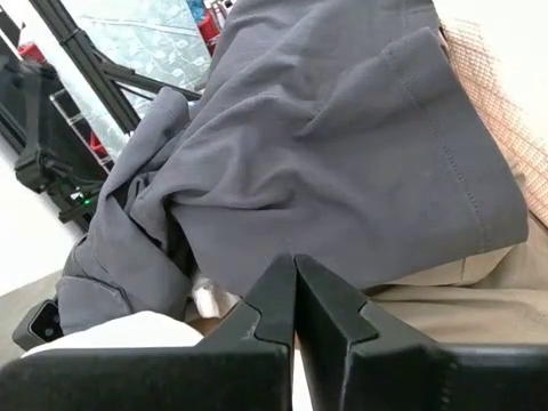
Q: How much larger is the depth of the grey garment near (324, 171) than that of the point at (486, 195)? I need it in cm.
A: 3.6
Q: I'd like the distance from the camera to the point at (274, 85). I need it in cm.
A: 24.5
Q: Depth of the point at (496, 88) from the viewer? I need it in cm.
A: 22.8
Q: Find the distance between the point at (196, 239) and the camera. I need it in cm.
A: 26.0
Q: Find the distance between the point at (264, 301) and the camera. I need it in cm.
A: 7.4
